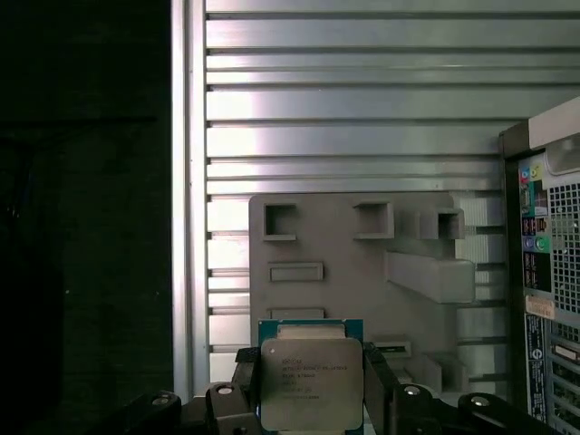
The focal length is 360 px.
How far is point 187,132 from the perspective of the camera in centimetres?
38.6

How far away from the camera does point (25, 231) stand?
3.901 feet

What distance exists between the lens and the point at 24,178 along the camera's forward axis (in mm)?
1173

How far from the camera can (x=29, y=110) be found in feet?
3.951

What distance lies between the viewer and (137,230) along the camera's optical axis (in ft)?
3.950

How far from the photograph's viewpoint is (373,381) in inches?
5.23

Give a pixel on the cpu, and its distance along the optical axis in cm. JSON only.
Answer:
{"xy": [312, 382], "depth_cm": 14.8}

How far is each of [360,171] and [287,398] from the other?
11.16 inches

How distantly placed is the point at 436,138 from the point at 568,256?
16.8cm

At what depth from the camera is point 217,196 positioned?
15.26 inches

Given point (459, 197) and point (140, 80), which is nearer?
point (459, 197)

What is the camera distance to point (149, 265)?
120.1 cm

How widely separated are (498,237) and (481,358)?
0.132 metres

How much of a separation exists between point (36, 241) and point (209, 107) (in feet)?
3.672

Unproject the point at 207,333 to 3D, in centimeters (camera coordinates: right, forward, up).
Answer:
(-8.5, 38.1, -12.0)

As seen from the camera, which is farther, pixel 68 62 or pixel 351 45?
pixel 68 62

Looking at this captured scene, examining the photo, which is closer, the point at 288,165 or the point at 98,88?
the point at 288,165

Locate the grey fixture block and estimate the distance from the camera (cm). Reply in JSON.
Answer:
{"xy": [353, 272], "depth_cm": 37.8}

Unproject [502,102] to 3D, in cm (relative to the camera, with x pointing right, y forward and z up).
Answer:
(23.7, 39.4, 13.1)
